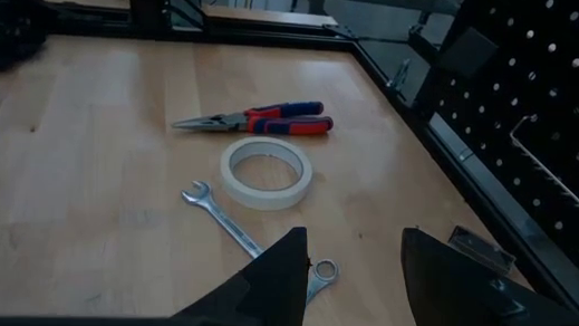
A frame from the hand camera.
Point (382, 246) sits 35.9 cm from the camera.
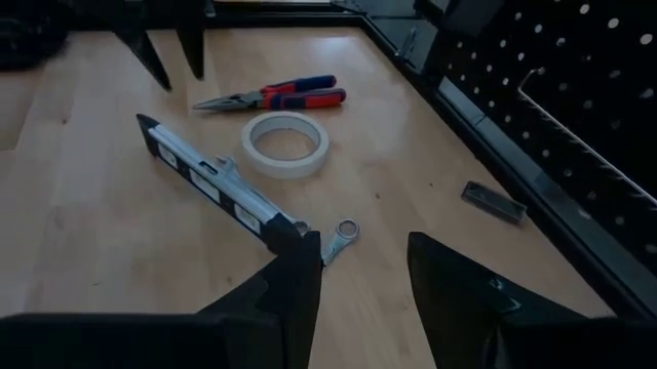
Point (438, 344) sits 8.2 cm from the camera.
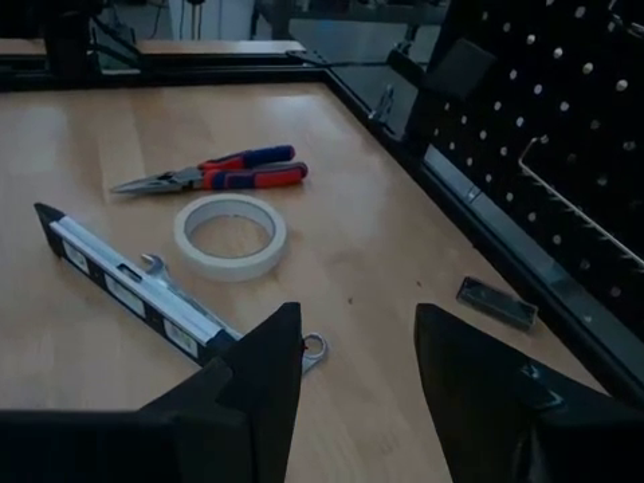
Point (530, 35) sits 39.3 cm from the camera.
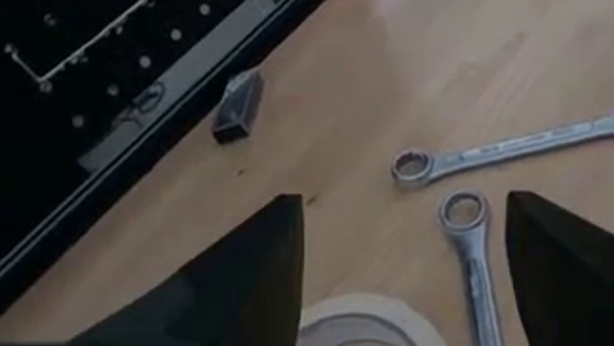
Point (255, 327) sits 7.6 cm from the camera.
